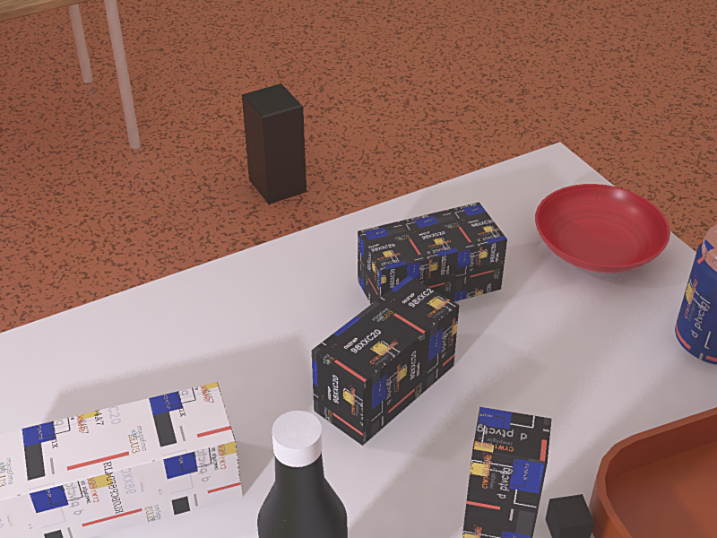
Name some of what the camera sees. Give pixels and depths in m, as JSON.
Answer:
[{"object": "bowl", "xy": [601, 228], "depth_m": 1.121}]

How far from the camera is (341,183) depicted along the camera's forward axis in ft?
8.377

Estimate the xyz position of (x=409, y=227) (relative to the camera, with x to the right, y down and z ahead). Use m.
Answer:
(0.051, -0.042, 1.019)

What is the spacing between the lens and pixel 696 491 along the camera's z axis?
2.816 ft

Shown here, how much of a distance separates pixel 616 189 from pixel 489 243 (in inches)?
8.25

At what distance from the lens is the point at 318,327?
101.0cm

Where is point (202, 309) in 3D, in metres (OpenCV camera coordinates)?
(-0.158, 0.041, 1.029)

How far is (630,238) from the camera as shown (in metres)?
1.106

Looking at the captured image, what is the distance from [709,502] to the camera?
850mm

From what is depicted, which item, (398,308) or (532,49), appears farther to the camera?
(532,49)

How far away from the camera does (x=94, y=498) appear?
0.798 metres

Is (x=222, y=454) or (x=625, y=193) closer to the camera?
(x=222, y=454)

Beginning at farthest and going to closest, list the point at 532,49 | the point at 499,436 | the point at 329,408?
the point at 532,49, the point at 329,408, the point at 499,436

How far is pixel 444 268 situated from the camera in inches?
39.37

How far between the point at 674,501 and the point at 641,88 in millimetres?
2227

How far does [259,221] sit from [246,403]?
1.530 meters

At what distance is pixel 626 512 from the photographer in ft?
2.765

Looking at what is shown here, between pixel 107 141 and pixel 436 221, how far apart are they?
1.847 meters
